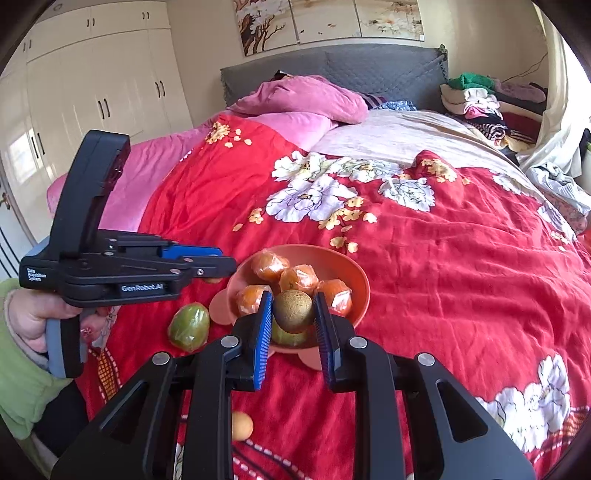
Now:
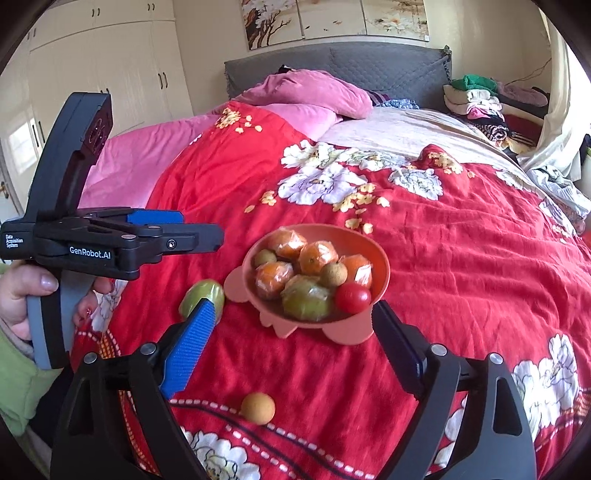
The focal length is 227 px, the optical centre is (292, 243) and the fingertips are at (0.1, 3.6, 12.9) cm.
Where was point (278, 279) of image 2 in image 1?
[259, 303]
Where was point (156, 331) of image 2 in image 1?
[147, 351]
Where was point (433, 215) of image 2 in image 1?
[422, 230]
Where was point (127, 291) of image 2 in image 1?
[123, 311]
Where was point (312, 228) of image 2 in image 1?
[296, 248]
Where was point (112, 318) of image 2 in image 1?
[109, 335]
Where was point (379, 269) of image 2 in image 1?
[359, 292]
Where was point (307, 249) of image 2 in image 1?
[286, 273]
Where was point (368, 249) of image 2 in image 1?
[349, 271]
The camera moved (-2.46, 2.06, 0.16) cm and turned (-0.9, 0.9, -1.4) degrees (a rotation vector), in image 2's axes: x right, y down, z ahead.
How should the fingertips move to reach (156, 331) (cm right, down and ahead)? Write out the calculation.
Match in image 1: (147, 351)
Lens distortion: too large to triangulate
Depth by eye: about 19.7 cm
Right of the camera: about -14.6 cm
Down from the camera: about 9.5 cm
Offset = (right, down, depth) - fingertips = (-14.6, 9.5, 19.7) - (0.1, 3.6, 12.9) = (-14.7, 5.9, 6.8) cm
Between the fingers? no
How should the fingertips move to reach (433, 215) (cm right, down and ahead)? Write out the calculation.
Match in image 1: (422, 230)
Lens distortion: too large to triangulate
Depth by eye: about 26.7 cm
Right of the camera: about 19.2 cm
Down from the camera: about -3.7 cm
Offset = (right, down, depth) - fingertips = (19.2, -3.7, 26.7) - (0.1, 3.6, 12.9) = (19.1, -7.3, 13.8) cm
Between the fingers? no
